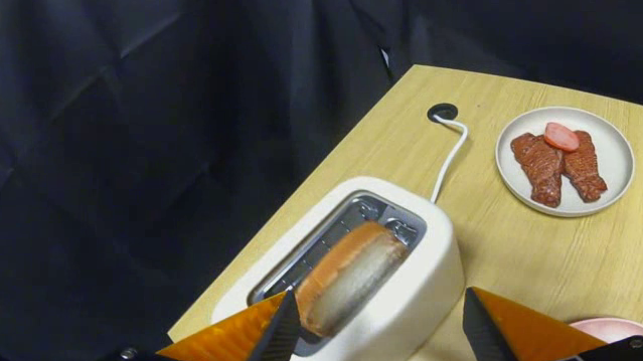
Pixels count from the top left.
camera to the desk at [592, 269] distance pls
The desk at [592, 269] appears at a camera distance of 26.9 centimetres.

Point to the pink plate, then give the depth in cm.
[616, 330], 19.2 centimetres

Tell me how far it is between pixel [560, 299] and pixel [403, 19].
Straight-line distance, pixel [560, 299] to pixel [403, 19]: 89.7 centimetres.

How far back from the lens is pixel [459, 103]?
Pixel [459, 103] sits 55.4 centimetres from the camera.

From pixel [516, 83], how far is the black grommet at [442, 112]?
The 3D distance between pixel [516, 83] and the black grommet at [442, 112] comes to 16.9 centimetres.

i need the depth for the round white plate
As far as I can tell, the round white plate is 33.2 centimetres from the camera.

